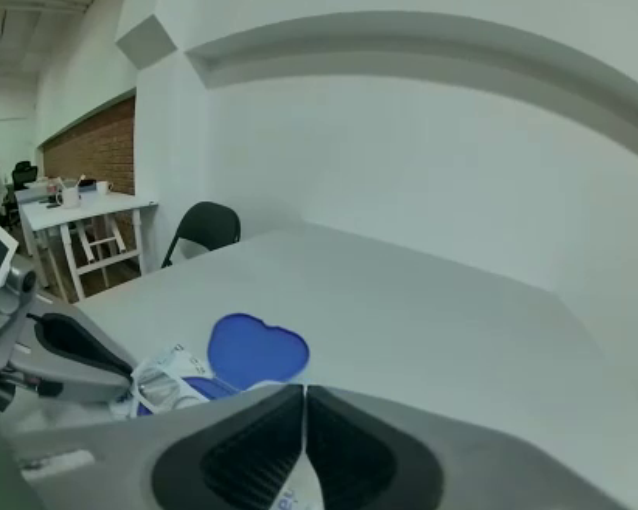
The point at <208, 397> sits 167 mm from the camera.
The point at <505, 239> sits 652 mm from the camera.
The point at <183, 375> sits 182 mm from the camera.
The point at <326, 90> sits 752 mm from the camera.
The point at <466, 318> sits 410 mm from the camera.
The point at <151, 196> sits 1057 mm from the camera.
